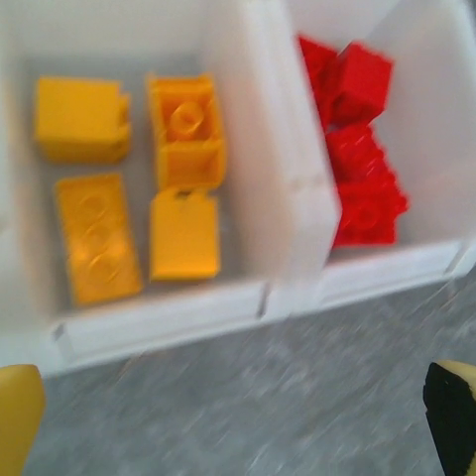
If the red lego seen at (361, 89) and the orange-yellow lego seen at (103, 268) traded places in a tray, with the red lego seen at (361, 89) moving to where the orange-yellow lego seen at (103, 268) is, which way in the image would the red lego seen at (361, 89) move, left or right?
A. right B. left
B.
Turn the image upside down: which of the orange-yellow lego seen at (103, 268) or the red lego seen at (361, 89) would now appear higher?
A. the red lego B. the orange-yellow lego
B.
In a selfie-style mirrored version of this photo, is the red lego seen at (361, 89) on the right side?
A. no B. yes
A.
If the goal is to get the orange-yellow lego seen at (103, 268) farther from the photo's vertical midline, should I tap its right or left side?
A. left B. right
B.
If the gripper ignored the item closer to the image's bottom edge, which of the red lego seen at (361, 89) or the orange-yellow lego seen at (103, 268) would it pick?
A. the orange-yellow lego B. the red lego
B.
